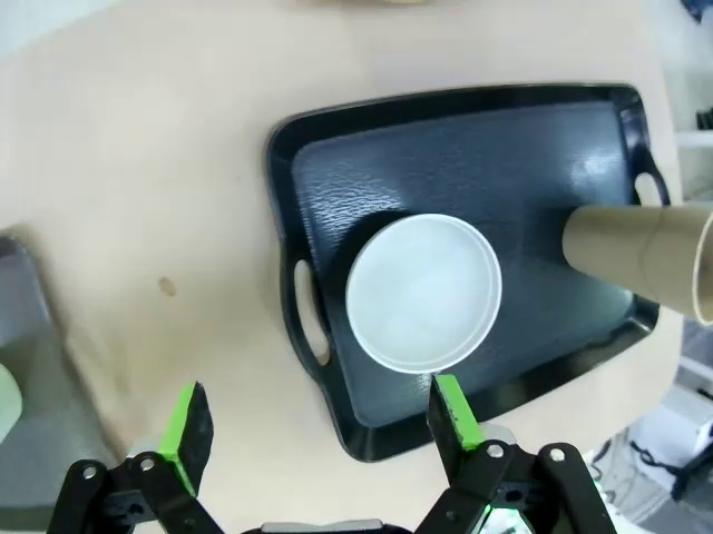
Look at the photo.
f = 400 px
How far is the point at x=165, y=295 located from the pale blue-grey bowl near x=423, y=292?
approx. 7.9 in
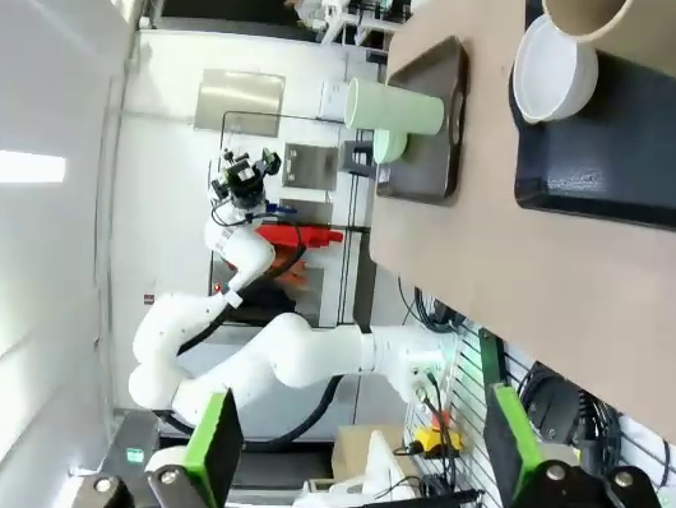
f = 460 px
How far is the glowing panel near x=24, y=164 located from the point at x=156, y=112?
approx. 65.0 in
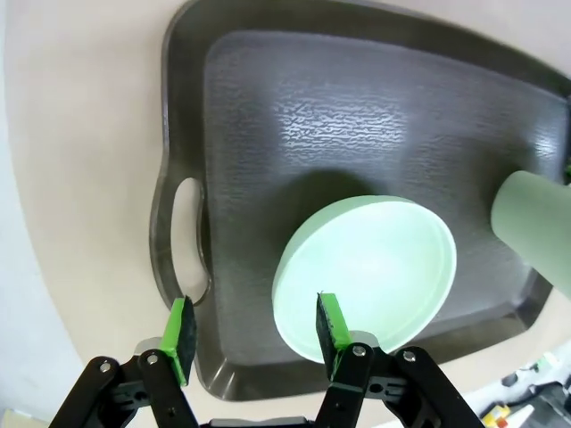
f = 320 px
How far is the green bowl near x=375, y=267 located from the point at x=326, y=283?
approx. 1.2 in
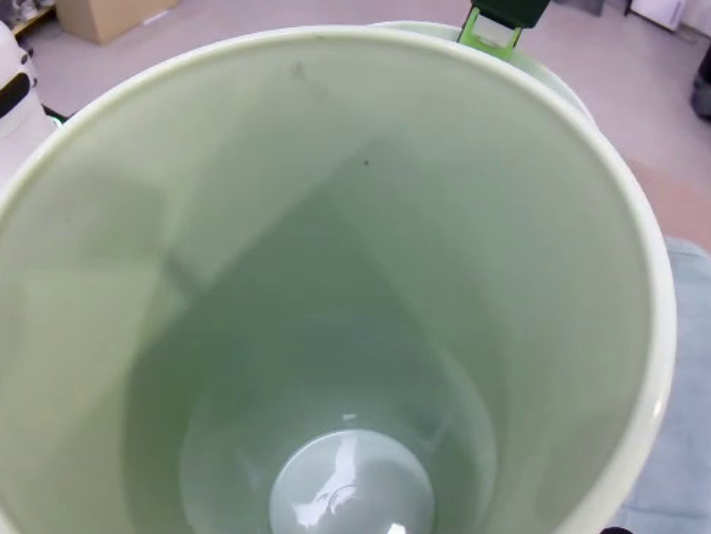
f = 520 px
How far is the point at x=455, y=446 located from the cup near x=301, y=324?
approx. 2.3 in
